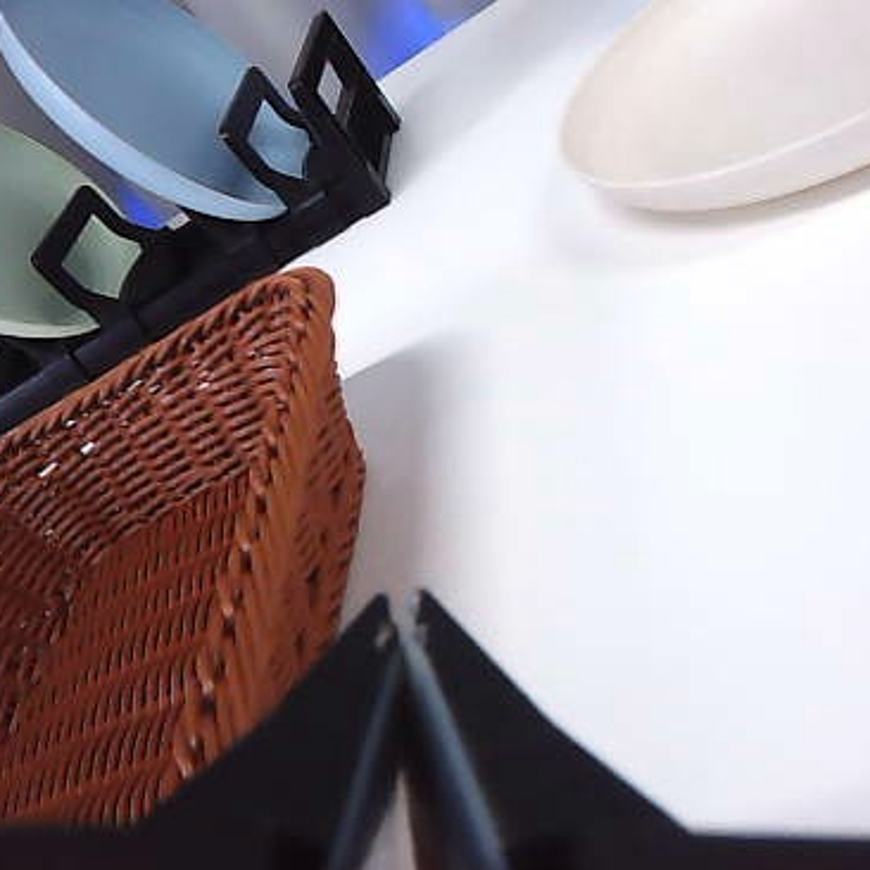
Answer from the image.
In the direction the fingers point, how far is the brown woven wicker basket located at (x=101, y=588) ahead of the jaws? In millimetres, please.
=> Estimated 261 millimetres.
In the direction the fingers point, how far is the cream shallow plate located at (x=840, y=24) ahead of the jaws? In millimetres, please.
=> Estimated 345 millimetres.
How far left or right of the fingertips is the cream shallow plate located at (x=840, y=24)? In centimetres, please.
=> Something like 17.1 centimetres right.
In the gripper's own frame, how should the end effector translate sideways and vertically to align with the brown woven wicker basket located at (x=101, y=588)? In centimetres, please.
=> It's 11.8 centimetres left and 14.2 centimetres down.
